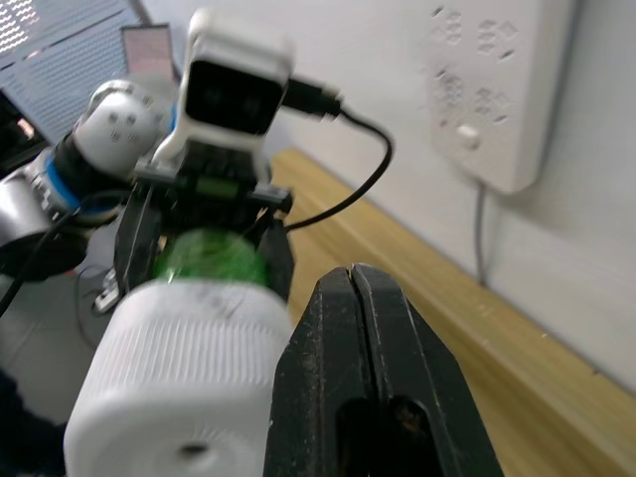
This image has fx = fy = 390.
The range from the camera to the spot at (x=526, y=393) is 33 cm.
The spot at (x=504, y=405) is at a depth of 33 cm.
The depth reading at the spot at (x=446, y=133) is 30 cm.
